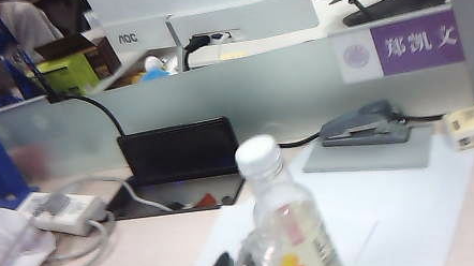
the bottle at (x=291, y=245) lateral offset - 1.4 centimetres right
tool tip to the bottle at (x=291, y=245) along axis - 23.9 centimetres
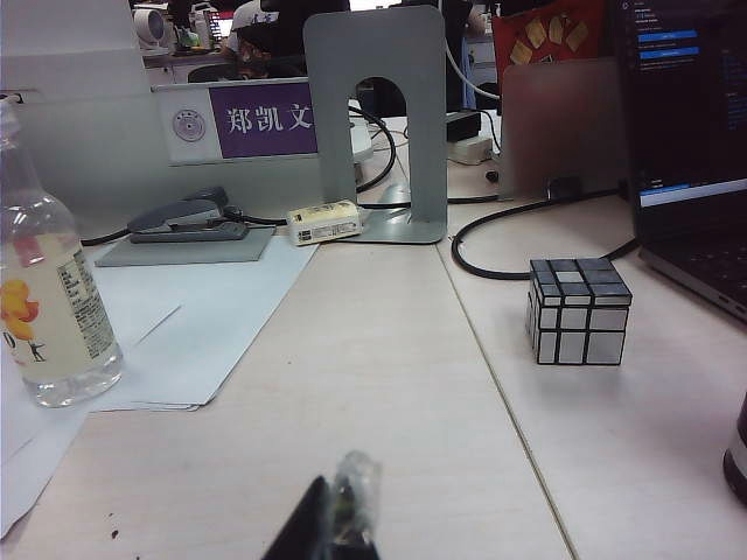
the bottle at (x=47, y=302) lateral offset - 20.8 centimetres left
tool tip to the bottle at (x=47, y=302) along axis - 21.5 centimetres
